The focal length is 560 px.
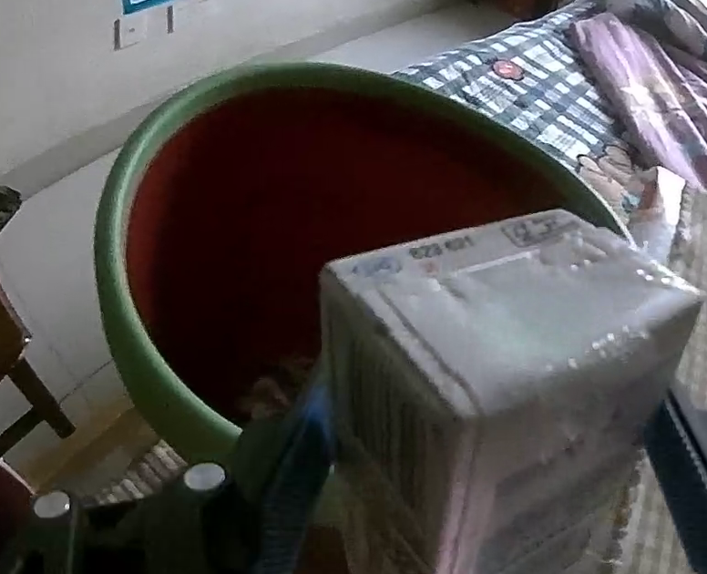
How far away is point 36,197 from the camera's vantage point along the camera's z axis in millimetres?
1382

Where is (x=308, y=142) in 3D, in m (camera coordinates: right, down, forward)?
(-0.028, -0.083, 0.322)

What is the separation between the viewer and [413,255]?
0.084 metres

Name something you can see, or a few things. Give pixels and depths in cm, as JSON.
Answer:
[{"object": "small grey-white carton box", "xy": [497, 371], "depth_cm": 6.6}]

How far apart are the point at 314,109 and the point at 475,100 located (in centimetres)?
81.9

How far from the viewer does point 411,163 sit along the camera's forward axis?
13.12 inches

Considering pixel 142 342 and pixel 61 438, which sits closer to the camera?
pixel 142 342

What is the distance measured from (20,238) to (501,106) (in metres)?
1.235

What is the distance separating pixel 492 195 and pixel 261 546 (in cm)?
27.8

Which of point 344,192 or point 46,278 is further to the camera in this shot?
point 46,278

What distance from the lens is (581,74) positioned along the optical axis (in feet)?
4.063

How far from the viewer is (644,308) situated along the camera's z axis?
7.5 cm

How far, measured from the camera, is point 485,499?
2.90 inches

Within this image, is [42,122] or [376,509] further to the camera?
[42,122]

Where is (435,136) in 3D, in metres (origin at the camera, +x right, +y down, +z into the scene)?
(0.047, -0.089, 0.323)

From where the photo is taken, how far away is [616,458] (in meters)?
0.088

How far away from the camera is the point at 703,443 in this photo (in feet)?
0.246

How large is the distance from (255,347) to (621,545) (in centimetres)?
27.4
